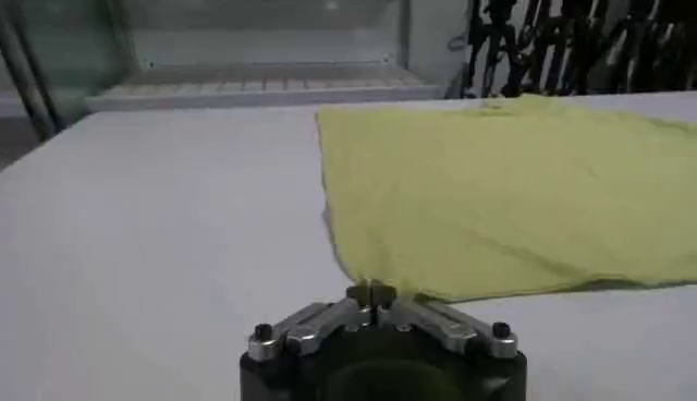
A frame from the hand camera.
Find the distance between the surface at [547, 379] and the camera. Answer in cm. Answer in a sentence.
It's about 18.6 centimeters away.
Tell me the distance from the camera to the surface at [656, 256]. Answer in cm. Tell me briefly.
Estimated at 27.4 centimeters.
Distance from camera to the surface at [302, 46] minus distance to the surface at [68, 367]: what is it, in cm? Tell me briefly.
Estimated 103.9 centimeters.
Could you figure out which of the surface at [500, 156] and the surface at [229, 53] is farther away? Answer in a sentence.
I'd go with the surface at [229, 53].
I'd like the distance from the camera to the surface at [182, 214]. Answer in cm. Answer in a sentence.
It's roughly 31.0 centimeters from the lens.
Roughly how far is the surface at [182, 214] from the surface at [656, 256] in the actual scene, in cm? Tell me briefly.
Best guess: 38.3 centimeters.
how far away is the surface at [229, 53] from the surface at [547, 379]
Answer in cm. Tell me briefly.
About 127.1 centimeters apart.
